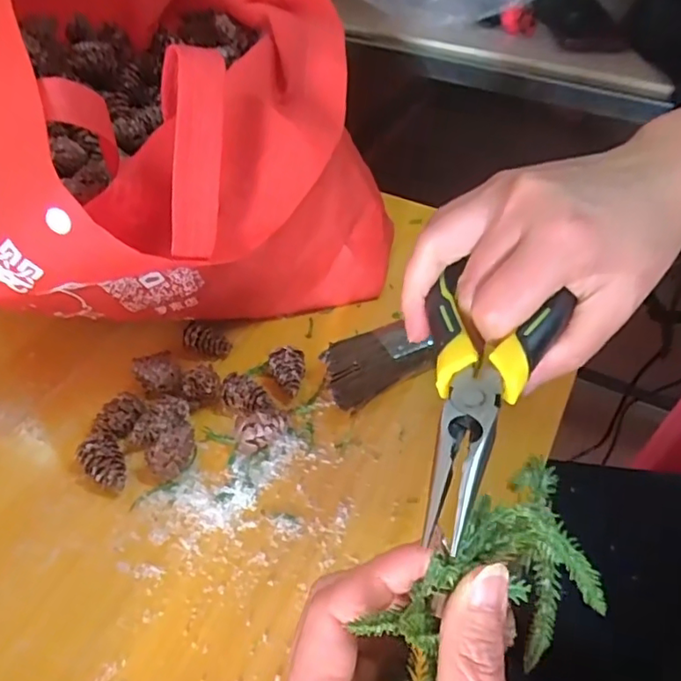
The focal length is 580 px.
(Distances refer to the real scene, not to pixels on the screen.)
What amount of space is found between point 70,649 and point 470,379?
225 millimetres

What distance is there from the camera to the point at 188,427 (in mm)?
349

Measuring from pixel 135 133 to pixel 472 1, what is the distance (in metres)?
0.469

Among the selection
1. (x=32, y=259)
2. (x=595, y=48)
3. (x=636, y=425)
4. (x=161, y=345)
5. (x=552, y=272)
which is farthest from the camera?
(x=636, y=425)

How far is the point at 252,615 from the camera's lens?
286 millimetres

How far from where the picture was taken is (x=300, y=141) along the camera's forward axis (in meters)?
0.343

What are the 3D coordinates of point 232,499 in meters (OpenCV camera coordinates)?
(-0.060, 0.089, 0.328)

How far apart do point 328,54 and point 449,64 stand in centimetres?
30.9

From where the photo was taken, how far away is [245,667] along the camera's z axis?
0.270 meters

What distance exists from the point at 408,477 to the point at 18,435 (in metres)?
0.240

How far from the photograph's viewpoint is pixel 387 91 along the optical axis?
30.52 inches

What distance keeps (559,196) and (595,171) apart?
2.9 centimetres

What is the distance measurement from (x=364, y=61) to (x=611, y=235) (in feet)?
1.990

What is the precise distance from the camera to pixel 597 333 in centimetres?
23.2

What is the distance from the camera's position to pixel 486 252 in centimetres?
23.5

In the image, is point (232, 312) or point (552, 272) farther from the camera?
point (232, 312)

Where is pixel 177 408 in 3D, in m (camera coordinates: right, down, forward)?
(-0.098, 0.041, 0.351)

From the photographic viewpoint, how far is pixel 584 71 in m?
0.628

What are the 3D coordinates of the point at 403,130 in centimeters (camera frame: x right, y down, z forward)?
(9.2, -30.8, 85.9)

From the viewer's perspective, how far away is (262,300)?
1.319 feet

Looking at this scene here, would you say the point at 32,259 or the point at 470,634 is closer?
the point at 470,634

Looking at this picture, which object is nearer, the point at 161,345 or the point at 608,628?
the point at 608,628

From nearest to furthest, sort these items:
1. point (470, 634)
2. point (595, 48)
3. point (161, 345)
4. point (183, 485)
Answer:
point (470, 634)
point (183, 485)
point (161, 345)
point (595, 48)
